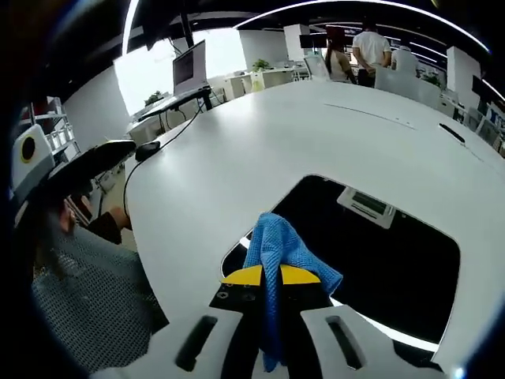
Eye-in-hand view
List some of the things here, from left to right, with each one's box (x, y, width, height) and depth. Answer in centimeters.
1. black computer mouse: [135, 141, 25, 21]; 39.4 cm
2. laptop: [138, 40, 72, 82]; 62.0 cm
3. green potted plant: [144, 91, 18, 16]; 193.9 cm
4. green potted plant: [252, 58, 19, 14]; 324.0 cm
5. white office chair: [304, 55, 27, 26]; 155.2 cm

